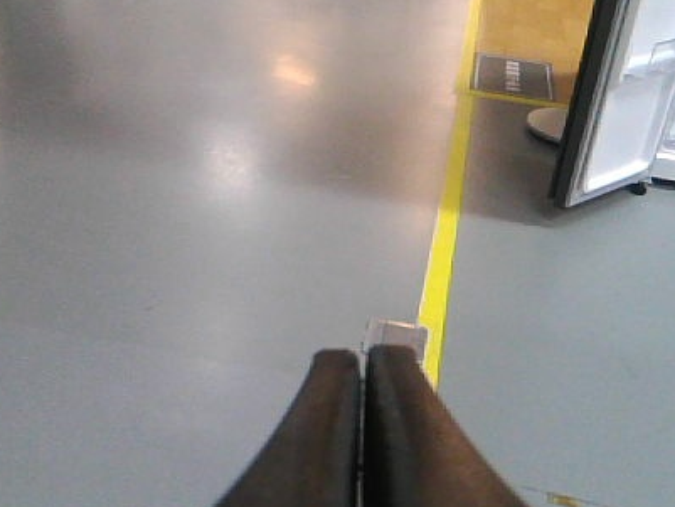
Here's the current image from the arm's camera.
**Question:** From where this photo was taken, how far away is the point at 288,490, in m? Digits only.
**Answer:** 0.08

**Question:** From where this photo was taken, how far away is the point at 335,59, in m? Digits only.
**Answer:** 3.01

**Question:** From where this photo was taken, how far away is the point at 347,108, in m? Digits only.
**Answer:** 2.60

**Question:** From where this photo was taken, how far away is the point at 384,150, in m? Digits only.
**Answer:** 2.36

**Question:** From where this photo was taken, how far away is the point at 601,140, in m? Digits only.
**Answer:** 1.98

**Question:** From where this photo was taken, how far away is the point at 47,240, in m? Digits only.
**Answer:** 1.83

**Question:** The point at 347,108 from the point at 384,150, distance, in m? Digits only.
**Answer:** 0.31

